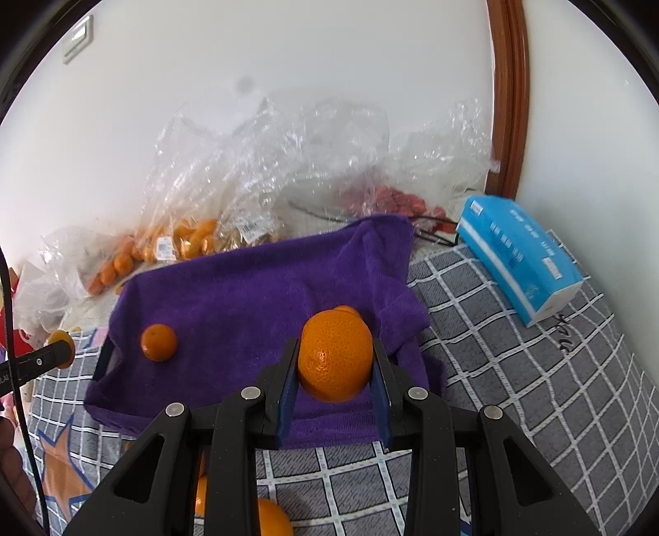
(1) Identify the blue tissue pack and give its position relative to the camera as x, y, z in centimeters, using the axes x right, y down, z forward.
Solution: (18.5, -0.8, 18.1)
